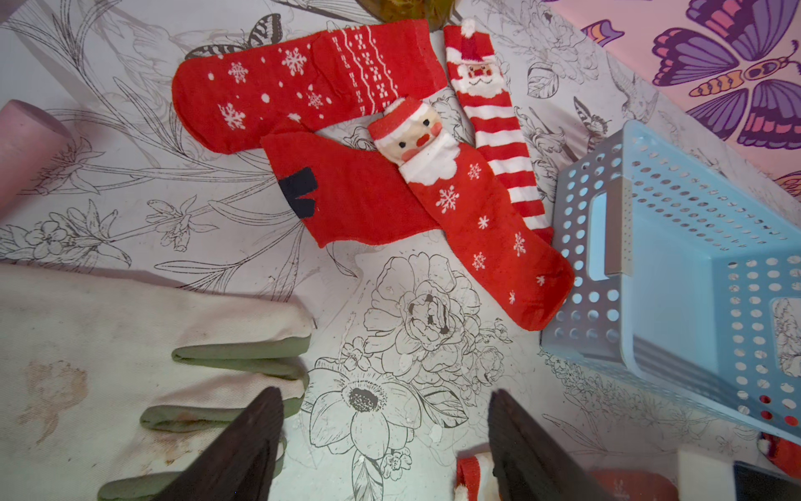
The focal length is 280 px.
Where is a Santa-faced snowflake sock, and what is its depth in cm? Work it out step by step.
Pixel: (507, 258)
Edge pixels: (389, 107), (555, 312)
Span in pixels = √((555 - 389)² + (312 - 107)²) = 264 px
True span ≈ 23.7 cm
Depth = focal length · true span / span in pixels = 280 · 23.7 / 264 = 25.1 cm
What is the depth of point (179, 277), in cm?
19.3
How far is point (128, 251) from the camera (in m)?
0.187
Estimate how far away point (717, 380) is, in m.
0.338
